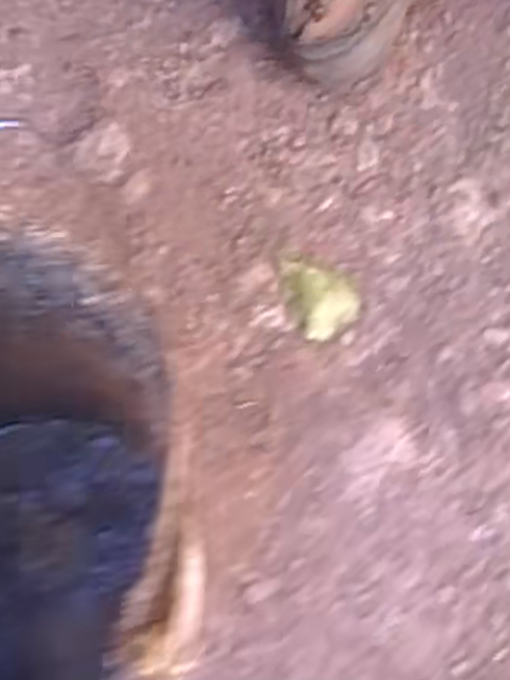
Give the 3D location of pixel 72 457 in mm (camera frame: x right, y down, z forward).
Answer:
(-99, 63, 550)

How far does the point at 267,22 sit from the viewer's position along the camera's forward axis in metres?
0.621

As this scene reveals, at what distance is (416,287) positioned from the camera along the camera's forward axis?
0.563 meters

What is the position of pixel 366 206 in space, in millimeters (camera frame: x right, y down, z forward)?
(68, -81, 583)

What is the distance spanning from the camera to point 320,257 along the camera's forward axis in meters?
0.575

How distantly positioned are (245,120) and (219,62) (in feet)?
0.150

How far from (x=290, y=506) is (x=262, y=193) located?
0.613ft

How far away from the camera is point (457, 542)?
0.520 m

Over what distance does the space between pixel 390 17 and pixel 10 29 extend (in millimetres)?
255

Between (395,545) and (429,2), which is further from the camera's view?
(429,2)

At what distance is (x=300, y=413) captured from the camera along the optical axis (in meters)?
0.555

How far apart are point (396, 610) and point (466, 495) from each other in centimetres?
7.0

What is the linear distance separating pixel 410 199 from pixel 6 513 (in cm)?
28.9

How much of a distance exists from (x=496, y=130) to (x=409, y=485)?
0.223 metres

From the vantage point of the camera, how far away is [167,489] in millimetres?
329

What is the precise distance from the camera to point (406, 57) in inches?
23.74

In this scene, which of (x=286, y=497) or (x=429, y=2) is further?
(x=429, y=2)

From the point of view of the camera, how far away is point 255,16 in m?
0.625

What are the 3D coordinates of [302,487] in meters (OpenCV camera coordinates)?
(0.026, 0.079, 0.541)

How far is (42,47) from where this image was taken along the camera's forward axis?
63.7cm
